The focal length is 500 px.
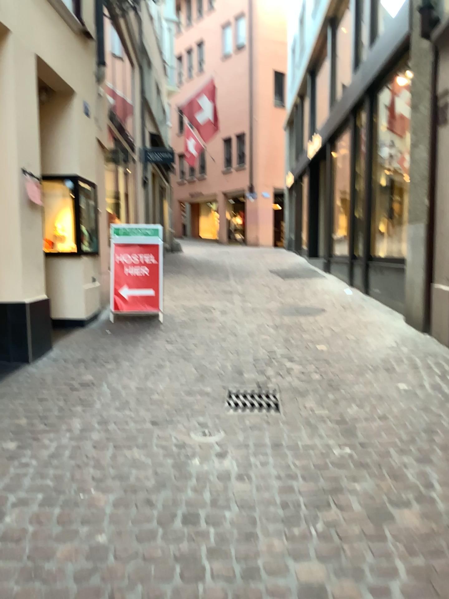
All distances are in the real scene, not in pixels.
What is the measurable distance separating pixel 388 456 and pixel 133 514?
4.21 feet

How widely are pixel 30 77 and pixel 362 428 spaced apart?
396 centimetres

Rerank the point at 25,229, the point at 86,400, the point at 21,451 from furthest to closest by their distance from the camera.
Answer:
the point at 25,229, the point at 86,400, the point at 21,451

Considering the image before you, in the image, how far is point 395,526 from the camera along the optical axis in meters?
1.95

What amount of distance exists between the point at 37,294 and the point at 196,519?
309cm

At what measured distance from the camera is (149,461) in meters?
2.51

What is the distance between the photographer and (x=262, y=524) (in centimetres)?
200

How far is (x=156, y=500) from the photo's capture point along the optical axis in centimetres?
216

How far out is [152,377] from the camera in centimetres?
382

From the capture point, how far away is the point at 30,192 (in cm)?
438

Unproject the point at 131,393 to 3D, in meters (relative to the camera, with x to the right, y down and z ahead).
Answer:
(-0.65, 0.70, 3.47)

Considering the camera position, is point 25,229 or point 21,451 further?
point 25,229

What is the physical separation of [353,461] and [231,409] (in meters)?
0.94

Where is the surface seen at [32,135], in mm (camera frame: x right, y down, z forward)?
(-1689, -1391, 4391)

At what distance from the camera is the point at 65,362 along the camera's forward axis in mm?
4133

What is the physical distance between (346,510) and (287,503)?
0.25 m

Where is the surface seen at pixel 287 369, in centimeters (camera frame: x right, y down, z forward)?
(52, 62, 400)

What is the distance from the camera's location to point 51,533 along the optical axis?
1935mm

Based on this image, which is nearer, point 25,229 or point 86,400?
point 86,400

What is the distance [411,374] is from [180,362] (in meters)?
1.84

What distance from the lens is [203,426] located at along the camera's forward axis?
2.94 meters

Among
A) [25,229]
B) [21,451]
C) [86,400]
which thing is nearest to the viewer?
[21,451]
